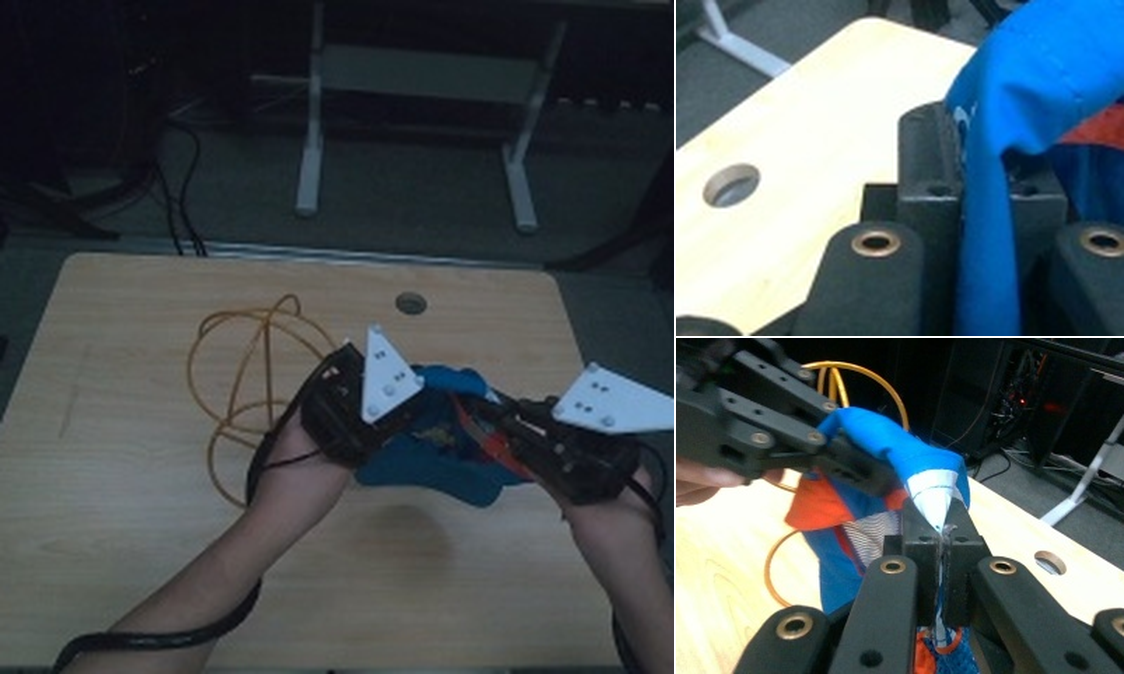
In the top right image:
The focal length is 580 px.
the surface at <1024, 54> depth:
9.0 centimeters
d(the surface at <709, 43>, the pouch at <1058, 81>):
197.5 centimeters
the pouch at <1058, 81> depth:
9.0 centimeters
